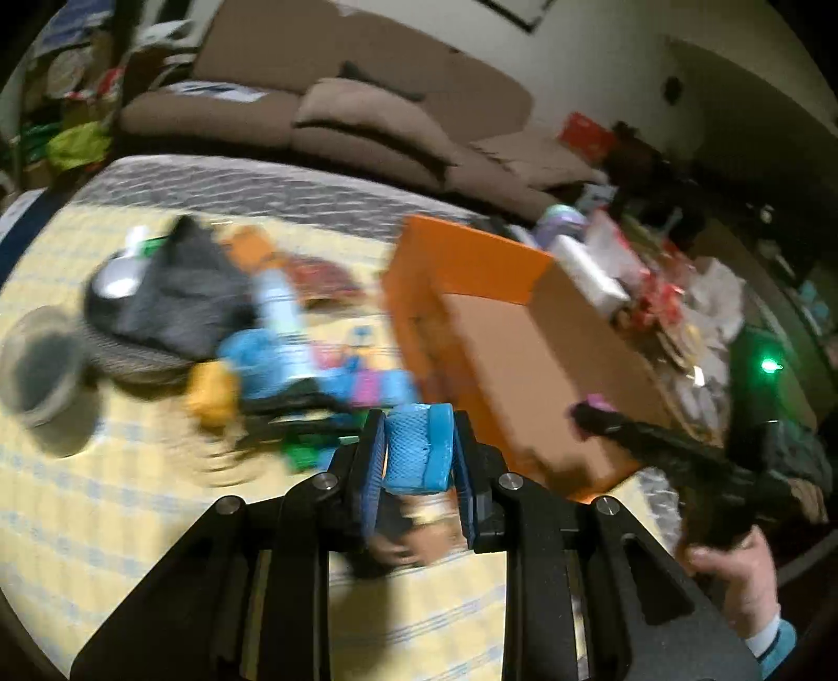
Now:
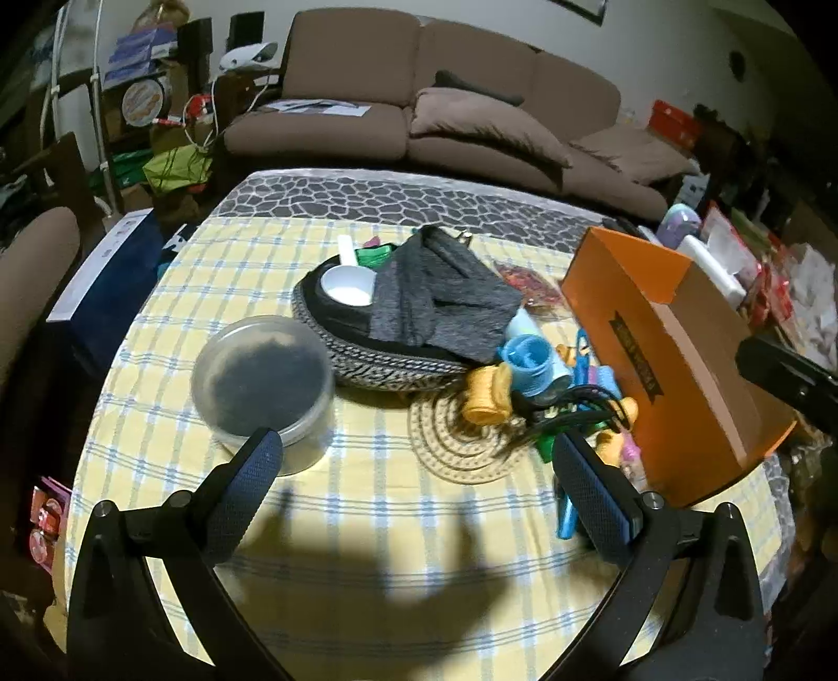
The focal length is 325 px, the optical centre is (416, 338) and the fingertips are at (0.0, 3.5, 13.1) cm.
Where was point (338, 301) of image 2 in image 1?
[105, 292]
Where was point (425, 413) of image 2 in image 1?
[179, 408]
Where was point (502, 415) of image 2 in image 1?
[223, 415]
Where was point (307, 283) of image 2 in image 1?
[94, 274]
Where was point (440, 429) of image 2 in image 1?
[184, 424]
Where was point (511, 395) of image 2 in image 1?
[237, 395]
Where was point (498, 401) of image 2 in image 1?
[209, 400]
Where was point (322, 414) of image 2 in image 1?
[71, 403]
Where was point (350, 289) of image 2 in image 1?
[122, 280]
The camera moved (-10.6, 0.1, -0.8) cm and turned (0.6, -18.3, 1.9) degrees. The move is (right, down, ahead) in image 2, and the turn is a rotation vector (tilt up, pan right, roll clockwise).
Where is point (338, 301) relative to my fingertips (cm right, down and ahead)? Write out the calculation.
In image 1: (105, 292)
Lens distortion: too large to triangulate
Depth ~ 21.0 cm
Right of the camera ~ -5.2 cm
Down from the camera ~ -2.4 cm
Offset = (right, down, depth) - fingertips = (-5.2, -2.4, 21.0) - (0.0, 3.5, 13.1) = (-5.2, -5.9, 7.9) cm
Is that point where the fingertips would close? no
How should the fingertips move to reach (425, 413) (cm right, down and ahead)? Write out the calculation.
In image 1: (179, 408)
Lens distortion: too large to triangulate
Depth ~ 21.7 cm
Right of the camera = (x - centre x) * depth / focal length = (425 - 416) * 21.7 / 325 = 0.6 cm
Down from the camera = (y - centre y) * depth / focal length = (413 - 338) * 21.7 / 325 = 5.0 cm
Offset = (right, down, depth) - fingertips = (0.6, 5.0, 21.7) - (0.0, 3.5, 13.1) = (0.6, 1.5, 8.6) cm
Is that point where the fingertips would close? no
